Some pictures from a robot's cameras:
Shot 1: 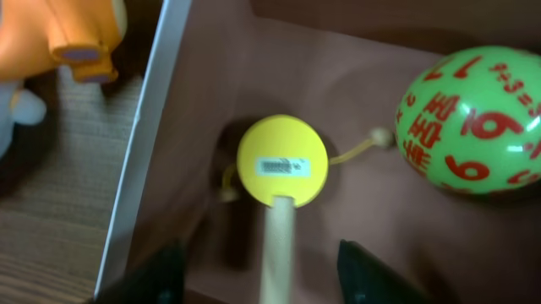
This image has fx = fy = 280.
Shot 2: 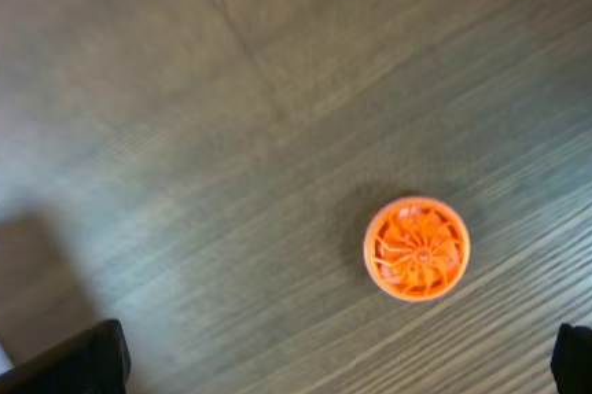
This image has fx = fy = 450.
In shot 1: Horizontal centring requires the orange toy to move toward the right.
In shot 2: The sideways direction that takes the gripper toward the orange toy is right.
